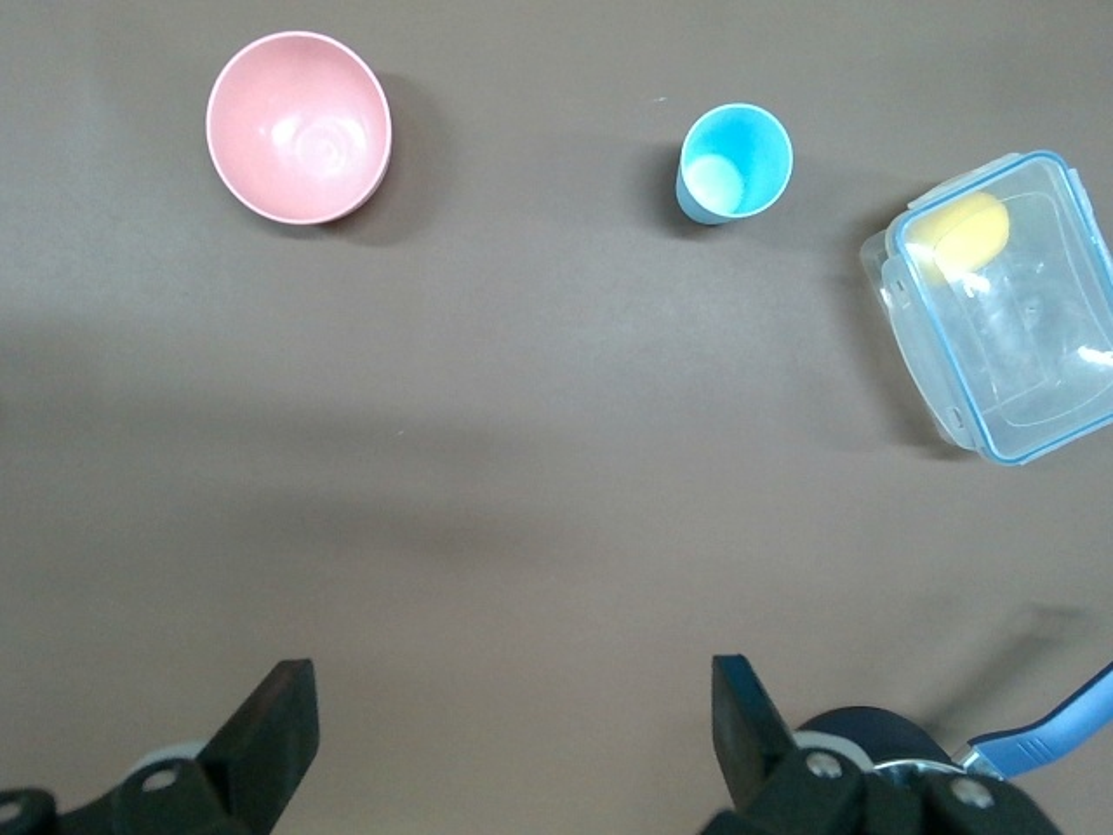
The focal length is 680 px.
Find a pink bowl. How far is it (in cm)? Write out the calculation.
Location: (299, 113)
Edge pixels: (207, 127), (390, 127)
Apparent size = 390 - 207 = 183 px
Actual size ~ 13.3 cm
Distance from the camera = focal length * actual size / apparent size = 680 * 13.3 / 183 = 49.4 cm
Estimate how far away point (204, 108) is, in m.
0.535
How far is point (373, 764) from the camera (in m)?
0.593
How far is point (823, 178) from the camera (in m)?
0.540
